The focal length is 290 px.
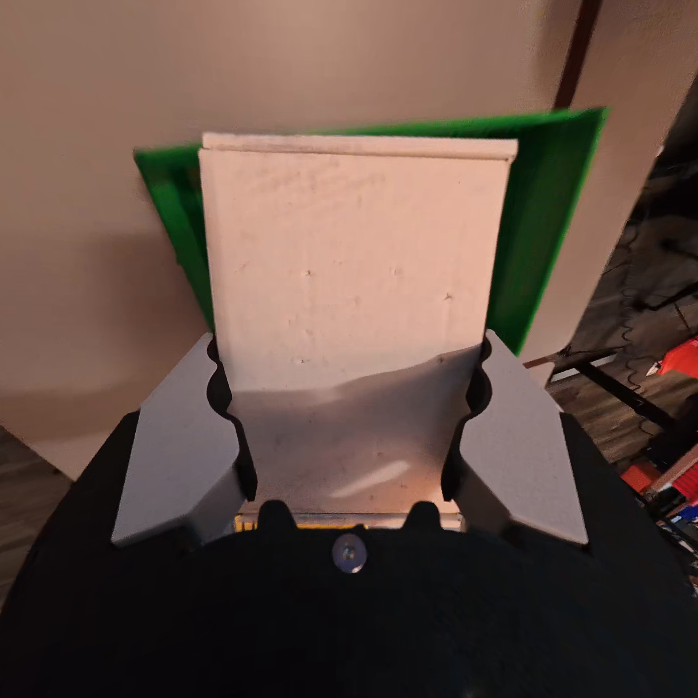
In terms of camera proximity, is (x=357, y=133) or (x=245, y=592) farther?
(x=357, y=133)

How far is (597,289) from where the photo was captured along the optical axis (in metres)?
1.615

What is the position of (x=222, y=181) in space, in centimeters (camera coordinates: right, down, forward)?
(-4.0, -5.4, 9.4)

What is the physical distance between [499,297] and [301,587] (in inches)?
13.05

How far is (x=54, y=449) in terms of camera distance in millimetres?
316

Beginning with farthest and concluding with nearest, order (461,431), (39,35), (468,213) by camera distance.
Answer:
(39,35)
(468,213)
(461,431)

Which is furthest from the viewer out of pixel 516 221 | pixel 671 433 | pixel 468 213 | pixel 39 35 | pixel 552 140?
pixel 671 433

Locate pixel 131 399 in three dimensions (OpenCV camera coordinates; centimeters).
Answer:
(-23.2, 5.4, 31.2)

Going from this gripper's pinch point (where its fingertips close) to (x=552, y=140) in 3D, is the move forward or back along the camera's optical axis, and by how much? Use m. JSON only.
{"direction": "forward", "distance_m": 0.069}

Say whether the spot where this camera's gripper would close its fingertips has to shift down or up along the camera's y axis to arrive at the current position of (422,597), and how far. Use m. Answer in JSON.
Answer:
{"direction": "down", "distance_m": 0.052}

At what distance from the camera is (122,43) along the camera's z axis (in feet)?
0.577

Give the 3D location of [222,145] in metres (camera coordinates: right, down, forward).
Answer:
(-0.039, -0.062, 0.090)

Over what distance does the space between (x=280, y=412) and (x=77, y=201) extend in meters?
0.229

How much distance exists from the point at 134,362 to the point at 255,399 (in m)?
0.245

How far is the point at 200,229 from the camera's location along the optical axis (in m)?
0.220

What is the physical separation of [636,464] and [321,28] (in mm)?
5931

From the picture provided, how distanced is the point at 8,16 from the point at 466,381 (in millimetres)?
305

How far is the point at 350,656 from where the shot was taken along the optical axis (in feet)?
0.129

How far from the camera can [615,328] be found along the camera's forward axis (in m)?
1.916

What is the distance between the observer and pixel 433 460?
0.134 metres

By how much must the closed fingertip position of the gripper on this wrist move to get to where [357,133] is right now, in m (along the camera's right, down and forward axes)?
(0.006, -0.133, 0.048)

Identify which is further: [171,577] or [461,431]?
[461,431]

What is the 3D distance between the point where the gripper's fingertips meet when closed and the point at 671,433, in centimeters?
199.4

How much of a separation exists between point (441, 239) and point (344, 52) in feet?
0.683

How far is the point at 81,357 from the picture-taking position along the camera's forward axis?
27.1cm

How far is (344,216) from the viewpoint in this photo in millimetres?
99
